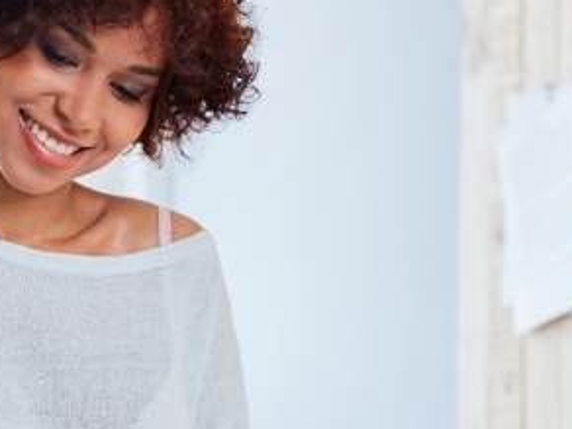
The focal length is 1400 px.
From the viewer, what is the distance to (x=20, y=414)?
131 cm

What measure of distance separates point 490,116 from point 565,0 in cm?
22

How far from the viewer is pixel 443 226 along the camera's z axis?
243 cm

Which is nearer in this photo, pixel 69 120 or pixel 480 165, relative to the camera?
pixel 69 120

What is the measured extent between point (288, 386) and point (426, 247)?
1.26ft

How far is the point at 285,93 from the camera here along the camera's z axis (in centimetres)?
261

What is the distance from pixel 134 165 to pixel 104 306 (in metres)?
1.33

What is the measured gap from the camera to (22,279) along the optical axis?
4.46 ft

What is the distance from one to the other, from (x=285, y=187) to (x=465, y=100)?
498 mm

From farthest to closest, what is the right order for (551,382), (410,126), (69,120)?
(410,126) > (551,382) > (69,120)

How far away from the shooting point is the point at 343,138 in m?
2.51

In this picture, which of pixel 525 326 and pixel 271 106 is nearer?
pixel 525 326

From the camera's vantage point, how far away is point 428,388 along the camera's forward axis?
2.43 m

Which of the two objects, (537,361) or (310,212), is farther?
(310,212)

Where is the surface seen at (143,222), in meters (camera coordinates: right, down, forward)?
(-0.15, 0.01, 1.48)

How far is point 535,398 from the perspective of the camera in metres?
2.02

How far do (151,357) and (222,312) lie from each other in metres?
0.11

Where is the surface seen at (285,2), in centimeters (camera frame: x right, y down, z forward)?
(0, -39, 262)

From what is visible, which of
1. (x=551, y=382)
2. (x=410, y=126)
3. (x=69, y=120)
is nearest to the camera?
(x=69, y=120)

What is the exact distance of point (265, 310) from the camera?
2.64 metres

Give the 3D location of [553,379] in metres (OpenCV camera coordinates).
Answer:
(0.38, 0.23, 1.99)

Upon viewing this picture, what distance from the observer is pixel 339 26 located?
2.54 m

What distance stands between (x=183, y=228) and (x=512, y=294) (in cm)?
73
